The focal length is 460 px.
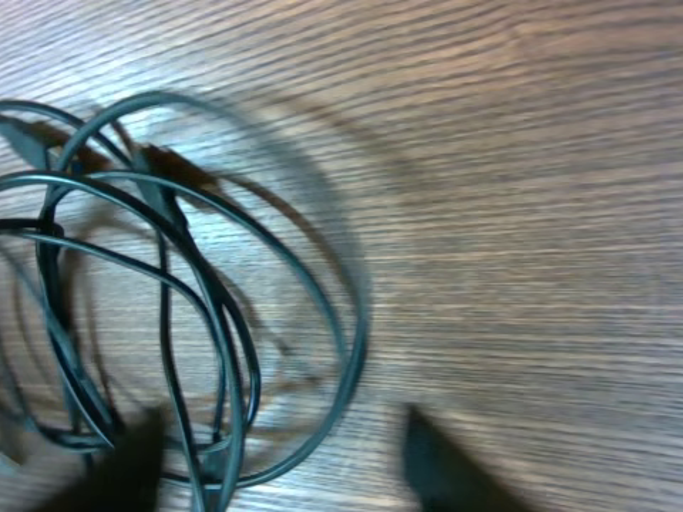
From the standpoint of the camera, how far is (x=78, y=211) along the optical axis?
0.17 metres

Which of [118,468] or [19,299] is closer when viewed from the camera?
[118,468]

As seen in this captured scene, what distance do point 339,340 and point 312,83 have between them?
7.8 centimetres

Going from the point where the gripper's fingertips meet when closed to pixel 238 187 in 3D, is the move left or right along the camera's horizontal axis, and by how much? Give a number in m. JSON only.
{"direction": "left", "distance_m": 0.023}

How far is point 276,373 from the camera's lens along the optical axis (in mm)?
154

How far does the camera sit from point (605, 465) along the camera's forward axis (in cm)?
13.0

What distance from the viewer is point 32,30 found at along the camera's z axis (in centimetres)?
15.8

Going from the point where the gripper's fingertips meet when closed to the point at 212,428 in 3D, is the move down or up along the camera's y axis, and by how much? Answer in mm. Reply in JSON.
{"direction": "down", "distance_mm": 28}

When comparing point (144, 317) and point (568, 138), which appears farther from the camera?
point (144, 317)

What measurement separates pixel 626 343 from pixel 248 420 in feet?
0.38

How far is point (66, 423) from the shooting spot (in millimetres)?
190

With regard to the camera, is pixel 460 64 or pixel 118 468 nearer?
pixel 118 468

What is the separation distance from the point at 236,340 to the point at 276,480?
2.09 inches

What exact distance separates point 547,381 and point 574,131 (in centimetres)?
6.5

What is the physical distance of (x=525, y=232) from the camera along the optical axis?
125 millimetres

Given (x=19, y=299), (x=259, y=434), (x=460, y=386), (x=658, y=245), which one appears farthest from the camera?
(x=19, y=299)

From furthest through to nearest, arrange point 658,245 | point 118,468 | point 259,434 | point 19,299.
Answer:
point 19,299, point 259,434, point 658,245, point 118,468

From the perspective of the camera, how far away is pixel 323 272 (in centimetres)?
14.3

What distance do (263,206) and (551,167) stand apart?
8.0cm

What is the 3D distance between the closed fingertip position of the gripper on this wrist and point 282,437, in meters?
0.07

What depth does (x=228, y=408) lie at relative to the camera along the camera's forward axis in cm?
16.1

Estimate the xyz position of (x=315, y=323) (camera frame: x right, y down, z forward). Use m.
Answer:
(-0.009, 0.021, 0.147)

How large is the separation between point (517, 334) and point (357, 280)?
0.150 ft

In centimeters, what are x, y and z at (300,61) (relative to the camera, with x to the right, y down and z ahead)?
(-1.2, -5.6, 13.3)

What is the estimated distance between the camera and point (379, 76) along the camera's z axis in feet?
0.42

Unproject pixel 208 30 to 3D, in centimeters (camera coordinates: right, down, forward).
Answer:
(-4.1, -7.0, 13.9)

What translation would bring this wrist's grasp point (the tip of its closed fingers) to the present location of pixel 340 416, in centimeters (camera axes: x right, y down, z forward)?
(1.0, 1.7, 5.6)
